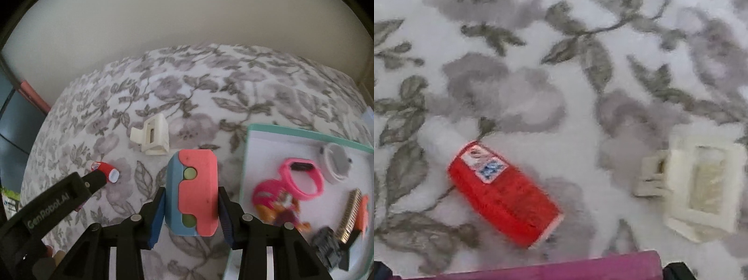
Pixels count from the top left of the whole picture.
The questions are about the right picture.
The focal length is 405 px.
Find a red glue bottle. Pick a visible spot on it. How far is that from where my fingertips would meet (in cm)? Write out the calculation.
Where the fingertips would meet: at (521, 266), depth ~ 13.1 cm
Red glue bottle: at (505, 193), depth ~ 17.4 cm
Forward = object depth - fingertip depth = 17.4 - 13.1 = 4.3 cm
Right of the fingertips ~ -0.7 cm
Down from the fingertips ~ -2.1 cm
Total distance = sqrt(forward**2 + right**2 + down**2) = sqrt(4.3**2 + (-0.7)**2 + (-2.1)**2) = 4.8 cm
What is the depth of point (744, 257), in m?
0.202
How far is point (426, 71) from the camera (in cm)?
21.1
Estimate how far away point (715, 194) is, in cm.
18.5
